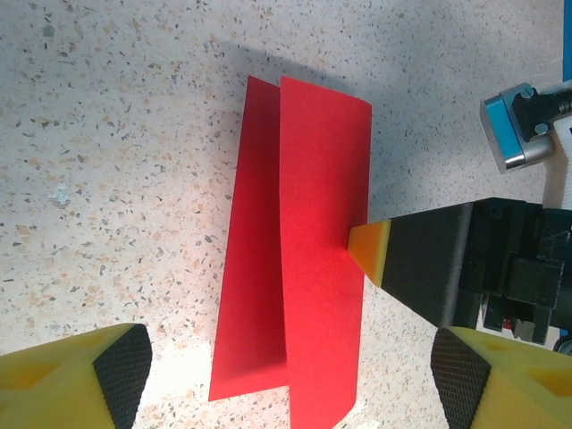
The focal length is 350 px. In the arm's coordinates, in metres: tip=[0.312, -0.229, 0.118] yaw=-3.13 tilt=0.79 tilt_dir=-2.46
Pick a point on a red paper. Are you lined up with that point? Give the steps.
Red paper: at (292, 281)
Going straight down, the gripper lands at: (162, 277)
Error right in the picture ≈ 0.062 m
Error up in the picture ≈ -0.005 m
Picture right, in the arm's axes = (cos(yaw), sin(yaw)) = (cos(-3.13), sin(-3.13)) = (-1.000, -0.012)
Picture up, in the arm's axes = (-sin(yaw), cos(yaw)) = (0.012, -1.000)
Move = error right × picture right + error up × picture up = 0.062 × (-1.000, -0.012) + (-0.005) × (0.012, -1.000) = (-0.062, 0.004) m
Target = tip + move = (0.312, -0.229) + (-0.062, 0.004) = (0.250, -0.225) m
Distance to move = √((-0.062)² + 0.004²) = 0.062 m
Lined up (within 0.02 m)? 0.062 ≥ 0.02, so no
